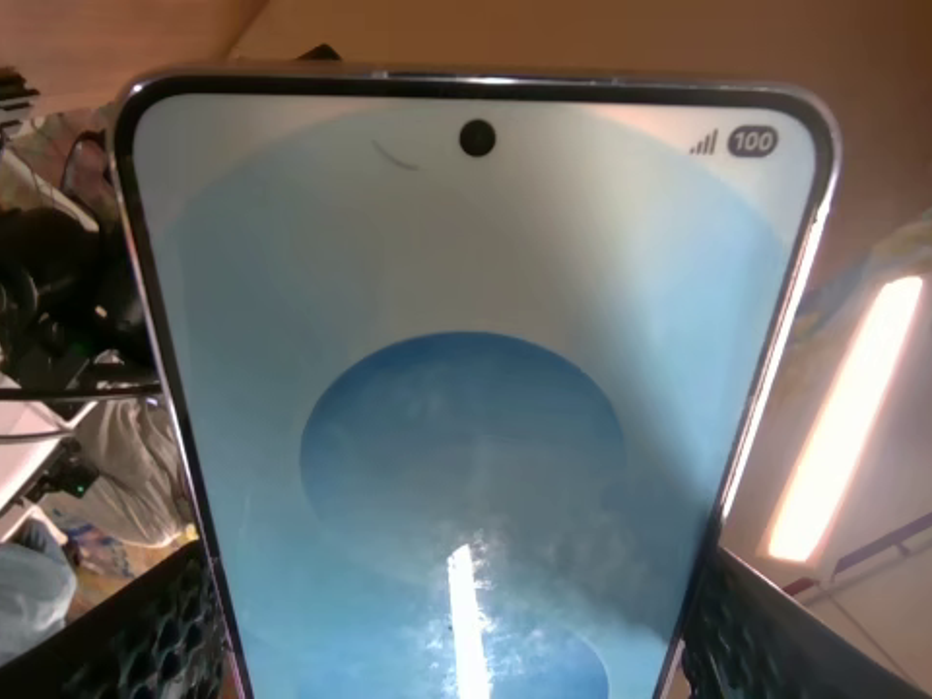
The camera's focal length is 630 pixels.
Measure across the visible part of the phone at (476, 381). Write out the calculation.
Real span: about 6.8 cm
Opposite edges: (164, 381), (767, 381)
Span in pixels = 767 - 164 = 603 px
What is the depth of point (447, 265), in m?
0.06
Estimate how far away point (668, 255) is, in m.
0.06
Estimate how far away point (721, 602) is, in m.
0.08
